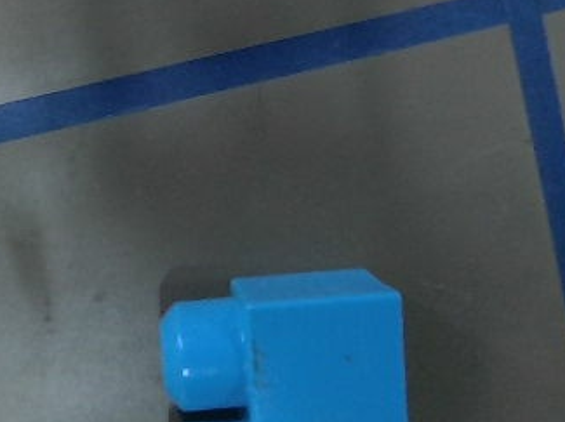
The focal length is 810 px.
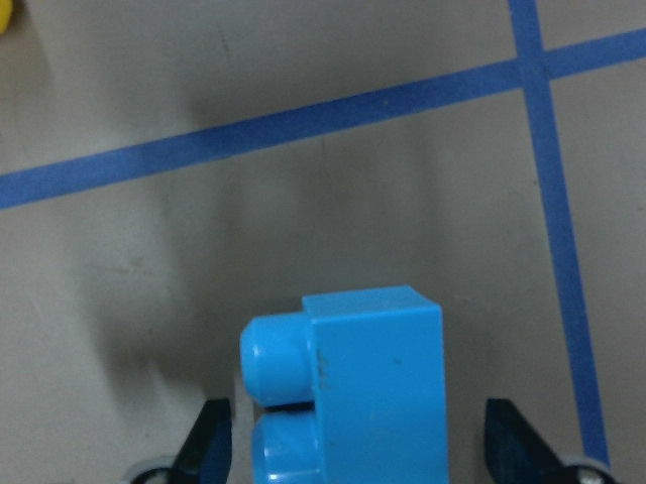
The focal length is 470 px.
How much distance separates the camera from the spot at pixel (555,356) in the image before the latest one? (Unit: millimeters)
238
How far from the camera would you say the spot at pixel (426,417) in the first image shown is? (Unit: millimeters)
234
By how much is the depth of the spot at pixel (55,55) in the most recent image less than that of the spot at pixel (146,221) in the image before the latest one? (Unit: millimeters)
74
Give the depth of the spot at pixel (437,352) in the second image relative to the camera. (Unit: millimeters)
132
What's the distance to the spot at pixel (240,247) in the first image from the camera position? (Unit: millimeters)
219
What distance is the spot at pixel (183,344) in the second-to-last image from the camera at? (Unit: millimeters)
196
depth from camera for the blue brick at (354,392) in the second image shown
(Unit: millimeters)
131
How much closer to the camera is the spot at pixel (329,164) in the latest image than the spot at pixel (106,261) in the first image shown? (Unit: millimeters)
59
